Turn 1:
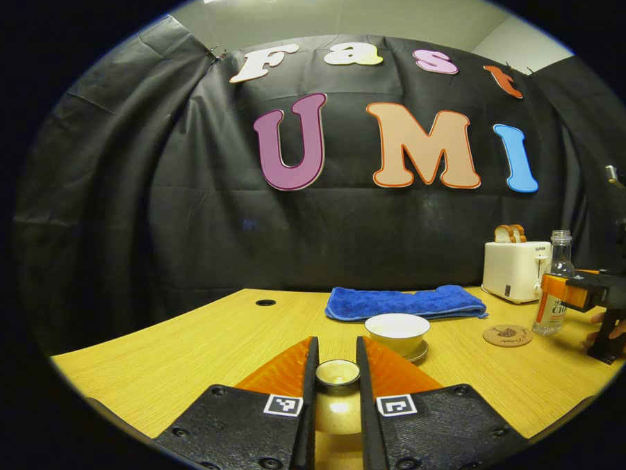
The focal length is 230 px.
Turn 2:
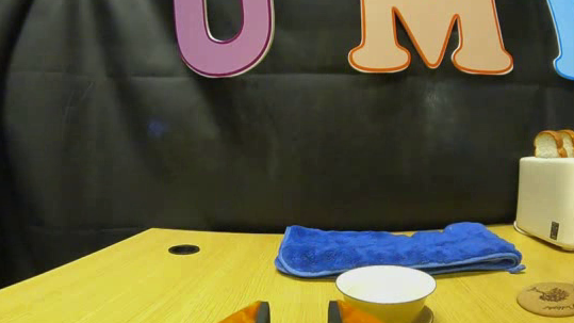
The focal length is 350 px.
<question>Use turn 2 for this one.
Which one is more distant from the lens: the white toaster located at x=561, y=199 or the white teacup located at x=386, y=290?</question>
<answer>the white toaster</answer>
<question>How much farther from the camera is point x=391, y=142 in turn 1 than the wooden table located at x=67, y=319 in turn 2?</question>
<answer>11.8 in</answer>
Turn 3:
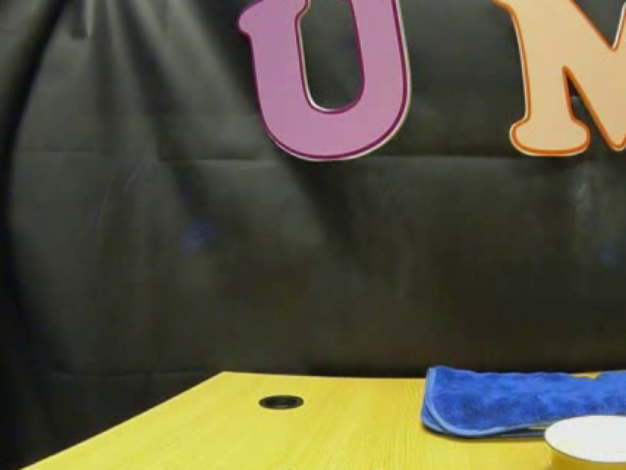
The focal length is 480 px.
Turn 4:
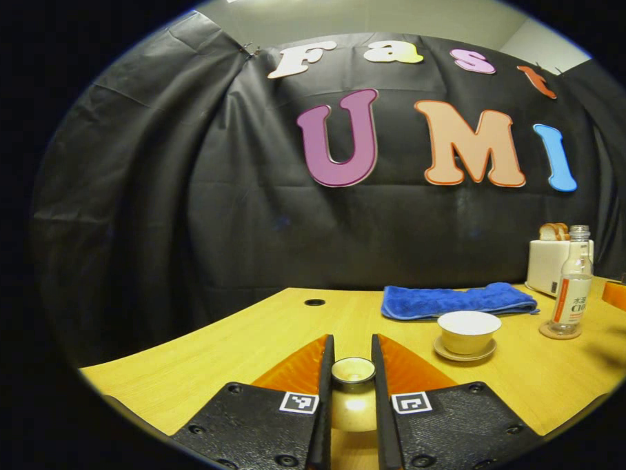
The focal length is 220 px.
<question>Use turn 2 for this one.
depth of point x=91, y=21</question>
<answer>24.0 in</answer>
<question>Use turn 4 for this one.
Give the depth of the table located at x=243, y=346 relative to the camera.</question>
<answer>11.2 in</answer>
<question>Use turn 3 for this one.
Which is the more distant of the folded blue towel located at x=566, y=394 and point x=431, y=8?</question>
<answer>point x=431, y=8</answer>
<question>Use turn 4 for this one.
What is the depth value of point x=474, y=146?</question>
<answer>17.9 in</answer>
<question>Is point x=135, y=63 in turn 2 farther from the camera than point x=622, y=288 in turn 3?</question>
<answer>yes</answer>
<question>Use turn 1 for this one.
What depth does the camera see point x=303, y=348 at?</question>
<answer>4.9 in</answer>
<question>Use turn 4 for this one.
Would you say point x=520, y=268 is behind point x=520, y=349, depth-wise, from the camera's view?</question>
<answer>yes</answer>
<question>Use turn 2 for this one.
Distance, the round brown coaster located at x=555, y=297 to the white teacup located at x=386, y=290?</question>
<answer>8.3 in</answer>
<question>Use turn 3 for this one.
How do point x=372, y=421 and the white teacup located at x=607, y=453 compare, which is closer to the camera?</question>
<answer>the white teacup located at x=607, y=453</answer>
